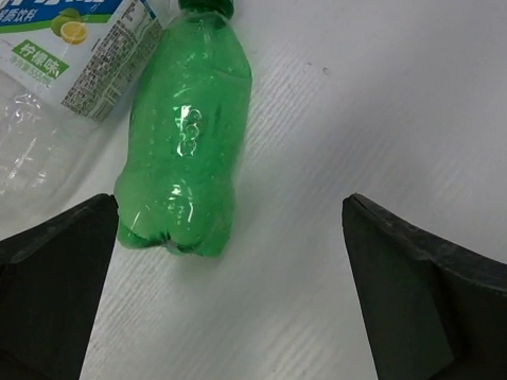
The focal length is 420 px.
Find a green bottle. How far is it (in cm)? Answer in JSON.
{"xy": [185, 138], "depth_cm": 19.6}
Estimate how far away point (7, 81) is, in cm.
19.0
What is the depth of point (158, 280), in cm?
24.1
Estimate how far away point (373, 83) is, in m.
0.256
